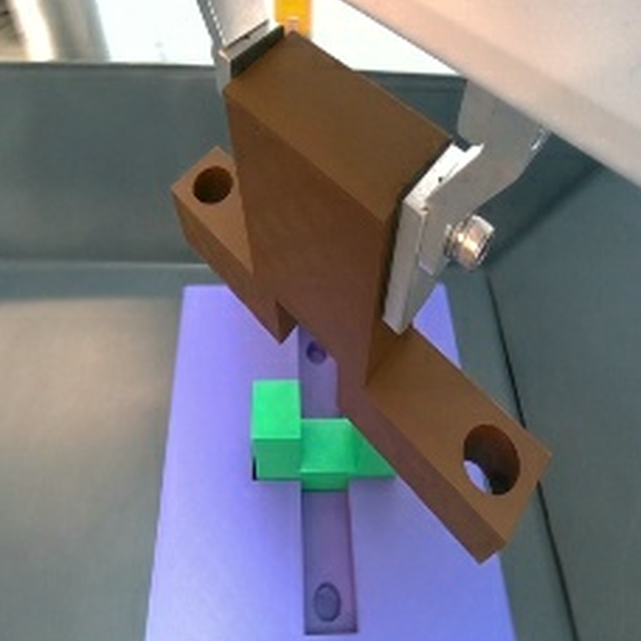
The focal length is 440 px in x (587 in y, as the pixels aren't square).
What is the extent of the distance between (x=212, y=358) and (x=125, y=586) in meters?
0.142

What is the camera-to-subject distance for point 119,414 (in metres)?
0.377

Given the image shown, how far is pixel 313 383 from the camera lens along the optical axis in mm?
368

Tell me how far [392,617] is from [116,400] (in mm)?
264

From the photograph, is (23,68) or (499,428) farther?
(23,68)

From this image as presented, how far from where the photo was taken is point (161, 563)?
0.281m

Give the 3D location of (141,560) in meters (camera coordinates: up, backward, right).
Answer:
(-0.138, -0.328, -0.136)

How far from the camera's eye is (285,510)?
11.88 inches

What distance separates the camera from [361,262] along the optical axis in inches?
4.84

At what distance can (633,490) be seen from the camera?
1.055 ft

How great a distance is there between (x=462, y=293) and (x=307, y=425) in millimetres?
225

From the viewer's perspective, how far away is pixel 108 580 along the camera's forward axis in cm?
32.1

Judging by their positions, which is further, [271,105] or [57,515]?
[57,515]

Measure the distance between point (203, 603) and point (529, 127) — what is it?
272 millimetres

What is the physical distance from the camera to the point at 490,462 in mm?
177

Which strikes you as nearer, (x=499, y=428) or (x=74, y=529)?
(x=499, y=428)

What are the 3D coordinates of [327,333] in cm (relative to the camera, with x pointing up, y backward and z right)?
(-0.3, -16.2, 0.2)

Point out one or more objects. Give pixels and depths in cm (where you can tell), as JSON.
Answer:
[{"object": "board", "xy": [220, 510], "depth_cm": 29.9}, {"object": "green U-shaped block", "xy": [305, 442]}]
